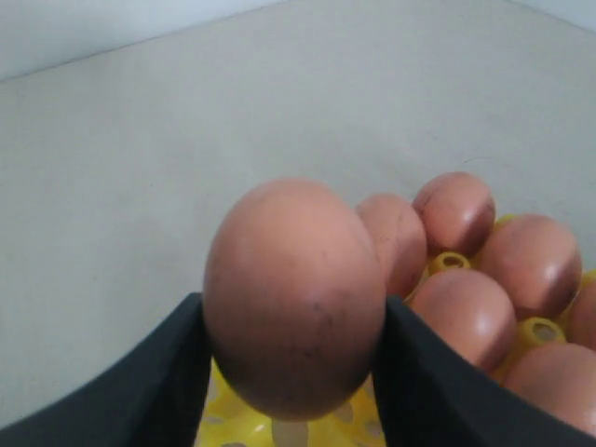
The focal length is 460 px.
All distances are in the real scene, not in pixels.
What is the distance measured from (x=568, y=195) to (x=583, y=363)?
0.191 metres

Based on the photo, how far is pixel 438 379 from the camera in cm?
7.9

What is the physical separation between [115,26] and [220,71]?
16.2 cm

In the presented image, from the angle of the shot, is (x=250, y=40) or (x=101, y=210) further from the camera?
(x=250, y=40)

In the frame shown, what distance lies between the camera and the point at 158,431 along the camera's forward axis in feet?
0.253

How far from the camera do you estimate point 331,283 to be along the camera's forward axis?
0.302 feet

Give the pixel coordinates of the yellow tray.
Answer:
[448, 263]

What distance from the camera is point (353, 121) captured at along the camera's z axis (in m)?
0.410

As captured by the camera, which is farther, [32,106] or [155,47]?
[155,47]

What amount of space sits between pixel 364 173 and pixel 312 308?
10.79 inches

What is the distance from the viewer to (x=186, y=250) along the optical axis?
31.7 centimetres

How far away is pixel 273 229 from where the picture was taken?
95 mm

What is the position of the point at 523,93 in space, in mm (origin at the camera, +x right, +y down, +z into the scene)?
(203, -99, 413)

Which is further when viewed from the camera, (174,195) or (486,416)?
(174,195)

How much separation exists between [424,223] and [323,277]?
0.515 feet

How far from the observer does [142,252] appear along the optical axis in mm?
320

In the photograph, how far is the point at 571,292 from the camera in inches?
7.94

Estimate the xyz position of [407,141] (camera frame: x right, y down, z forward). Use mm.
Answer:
(92, -52, 381)
